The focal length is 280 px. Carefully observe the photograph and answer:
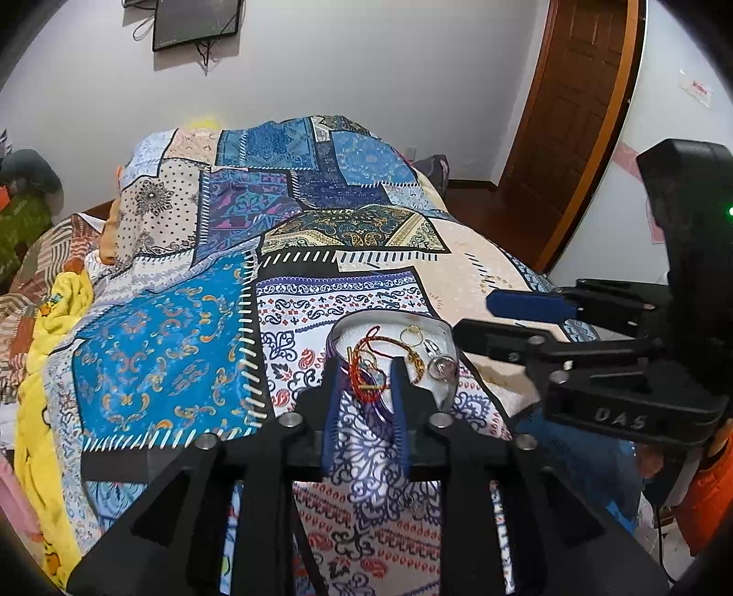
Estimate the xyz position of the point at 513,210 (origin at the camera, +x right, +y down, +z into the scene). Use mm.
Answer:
(1115, -646, 1876)

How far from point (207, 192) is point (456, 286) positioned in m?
0.494

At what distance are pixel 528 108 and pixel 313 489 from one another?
2.291m

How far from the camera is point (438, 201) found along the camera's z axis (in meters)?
0.690

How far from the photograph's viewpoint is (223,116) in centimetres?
102.4

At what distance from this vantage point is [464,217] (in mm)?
1725

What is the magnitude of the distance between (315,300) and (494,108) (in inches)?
81.63

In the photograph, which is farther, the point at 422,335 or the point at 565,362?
the point at 422,335

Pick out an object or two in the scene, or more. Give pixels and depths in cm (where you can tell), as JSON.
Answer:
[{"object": "red cord bracelet", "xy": [366, 350]}, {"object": "heart-shaped dish", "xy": [390, 314], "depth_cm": 22.2}, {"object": "yellow blanket", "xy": [41, 412]}, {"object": "bedspread", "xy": [183, 348], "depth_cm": 20.3}, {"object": "gold ring", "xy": [411, 333]}, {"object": "gold braided bracelet", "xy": [416, 358]}]

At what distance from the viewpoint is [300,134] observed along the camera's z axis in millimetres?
647

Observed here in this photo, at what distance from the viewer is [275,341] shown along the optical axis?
218mm

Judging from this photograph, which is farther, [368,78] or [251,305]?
[368,78]

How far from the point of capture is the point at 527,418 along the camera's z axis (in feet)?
0.605

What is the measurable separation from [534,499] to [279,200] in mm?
511

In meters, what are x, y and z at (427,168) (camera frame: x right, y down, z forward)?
(0.348, -0.734, 1.492)

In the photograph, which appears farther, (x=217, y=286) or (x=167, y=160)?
(x=167, y=160)

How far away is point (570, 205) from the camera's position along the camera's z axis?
920 millimetres

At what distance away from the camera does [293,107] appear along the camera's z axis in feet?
3.762
